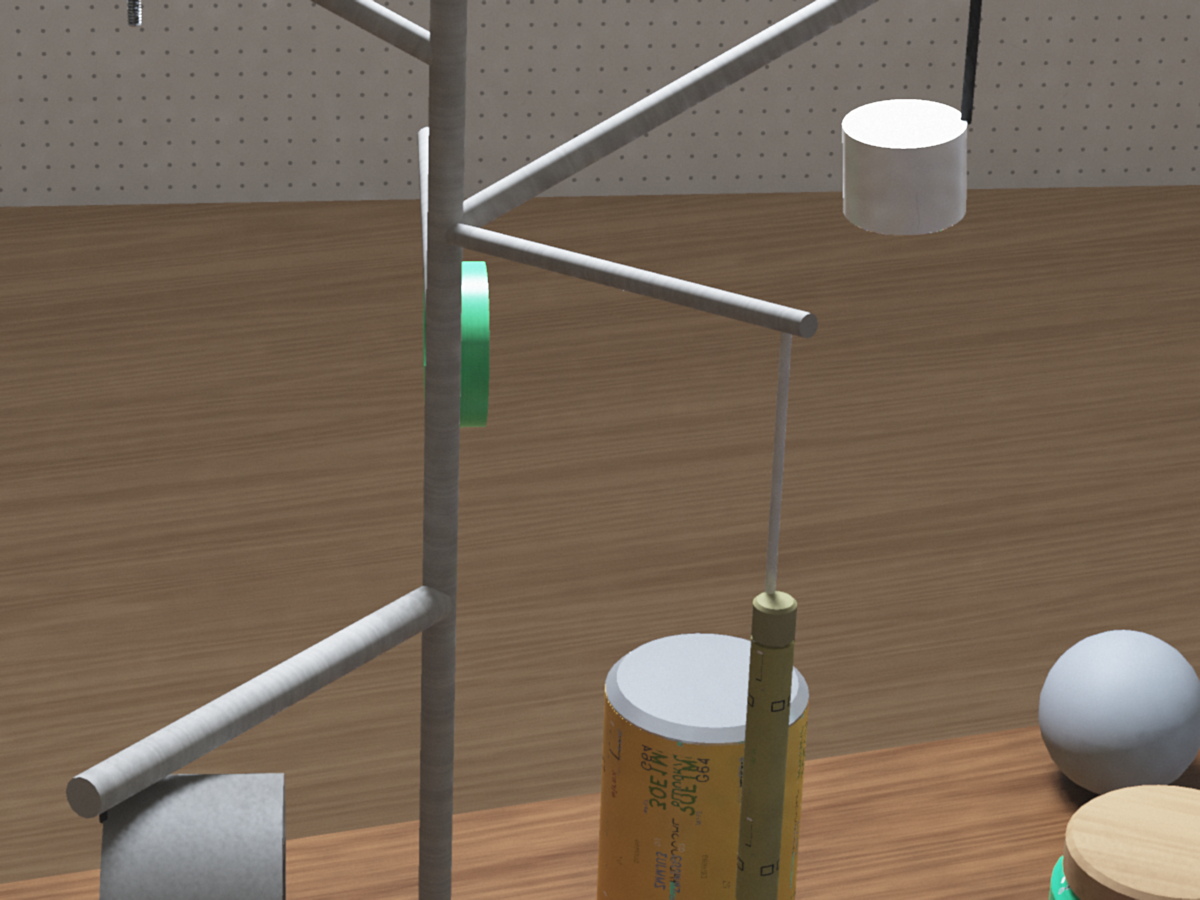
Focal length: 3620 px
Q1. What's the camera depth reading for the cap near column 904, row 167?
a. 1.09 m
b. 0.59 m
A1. a. 1.09 m

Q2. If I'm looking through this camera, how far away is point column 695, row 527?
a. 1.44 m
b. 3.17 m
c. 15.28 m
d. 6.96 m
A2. b. 3.17 m

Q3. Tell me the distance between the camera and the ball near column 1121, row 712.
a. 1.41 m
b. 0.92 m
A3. a. 1.41 m

